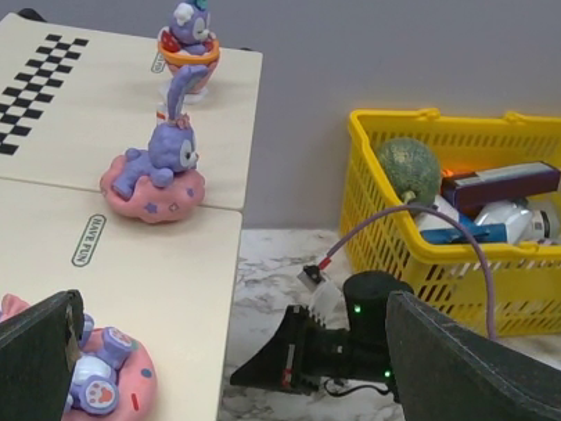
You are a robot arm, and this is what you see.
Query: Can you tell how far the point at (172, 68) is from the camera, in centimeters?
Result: 42 centimeters
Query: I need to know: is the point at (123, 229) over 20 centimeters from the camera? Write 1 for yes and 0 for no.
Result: 1
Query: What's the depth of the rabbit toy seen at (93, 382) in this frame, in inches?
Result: 8 inches
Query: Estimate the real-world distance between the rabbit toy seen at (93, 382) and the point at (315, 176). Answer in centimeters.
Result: 76 centimeters
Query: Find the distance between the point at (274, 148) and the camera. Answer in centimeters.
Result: 89 centimeters
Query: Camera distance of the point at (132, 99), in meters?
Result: 0.44 meters
